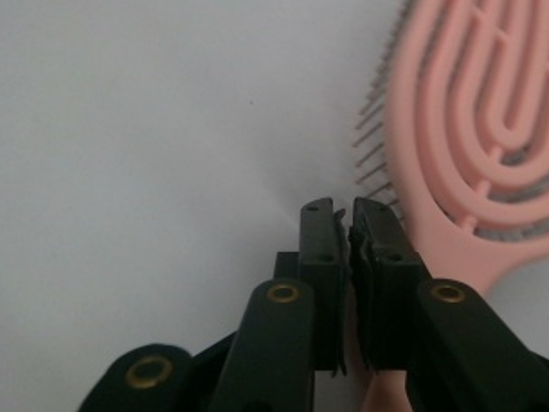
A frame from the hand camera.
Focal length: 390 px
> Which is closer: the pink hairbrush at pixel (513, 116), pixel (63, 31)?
The pink hairbrush at pixel (513, 116).
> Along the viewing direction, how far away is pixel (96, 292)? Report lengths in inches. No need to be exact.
4 inches.
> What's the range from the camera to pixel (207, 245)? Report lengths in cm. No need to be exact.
12 centimeters.
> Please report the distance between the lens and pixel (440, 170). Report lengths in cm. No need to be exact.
8 centimeters.
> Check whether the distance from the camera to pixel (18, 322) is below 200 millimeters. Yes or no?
Yes.
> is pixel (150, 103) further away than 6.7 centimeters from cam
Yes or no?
Yes.
